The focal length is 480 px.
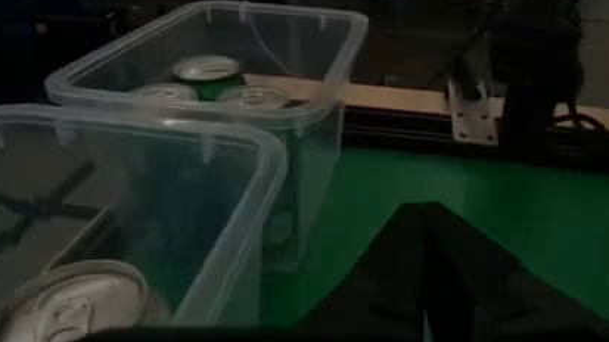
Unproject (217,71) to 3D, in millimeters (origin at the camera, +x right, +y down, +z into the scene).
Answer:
(-71, -84, 409)

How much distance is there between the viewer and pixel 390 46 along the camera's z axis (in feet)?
9.835

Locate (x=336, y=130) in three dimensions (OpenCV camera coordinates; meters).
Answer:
(0.033, -0.041, 0.477)

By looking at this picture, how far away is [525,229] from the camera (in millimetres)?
417

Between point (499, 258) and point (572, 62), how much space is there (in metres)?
0.452

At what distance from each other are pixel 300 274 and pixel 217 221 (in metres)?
0.092

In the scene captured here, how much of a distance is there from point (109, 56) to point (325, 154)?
7.31 inches

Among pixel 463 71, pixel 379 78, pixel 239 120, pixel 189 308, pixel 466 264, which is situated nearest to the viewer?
pixel 466 264

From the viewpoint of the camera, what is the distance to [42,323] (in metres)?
0.196

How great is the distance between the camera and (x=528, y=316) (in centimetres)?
5.6

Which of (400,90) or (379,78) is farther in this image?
(379,78)

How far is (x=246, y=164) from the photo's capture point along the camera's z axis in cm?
27.4

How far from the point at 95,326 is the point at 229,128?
11.8 centimetres

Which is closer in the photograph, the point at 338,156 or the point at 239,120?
the point at 239,120

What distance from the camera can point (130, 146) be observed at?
0.986 feet

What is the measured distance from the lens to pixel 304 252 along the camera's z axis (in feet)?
1.321

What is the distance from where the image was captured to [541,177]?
485mm

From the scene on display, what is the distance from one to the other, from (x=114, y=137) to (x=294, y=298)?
16.8 cm

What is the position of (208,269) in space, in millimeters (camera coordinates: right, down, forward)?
(-34, 35, 181)

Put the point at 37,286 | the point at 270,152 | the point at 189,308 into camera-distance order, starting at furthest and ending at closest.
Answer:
the point at 270,152, the point at 37,286, the point at 189,308

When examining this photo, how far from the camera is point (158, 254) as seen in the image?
0.383 m

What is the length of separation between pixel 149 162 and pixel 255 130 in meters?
0.080

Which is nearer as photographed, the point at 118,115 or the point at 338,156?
the point at 118,115
